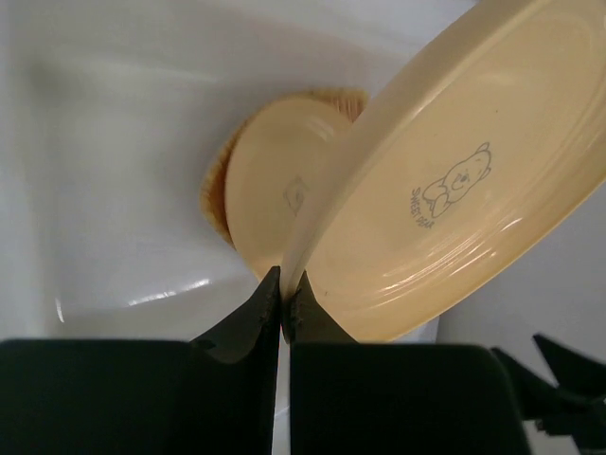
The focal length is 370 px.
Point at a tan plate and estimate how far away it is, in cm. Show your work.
Position in the image: (278, 156)
Edge pixels: (235, 248), (311, 100)
Size in the image = √((311 - 235)² + (248 - 100)²) = 166 px
Real size ≈ 16.0 cm
Distance from the camera = focal length × real size / size in the image = 370 × 16.0 / 166 = 35.7 cm
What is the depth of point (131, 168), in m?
0.298
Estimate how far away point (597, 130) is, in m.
0.179
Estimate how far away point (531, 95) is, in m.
0.149
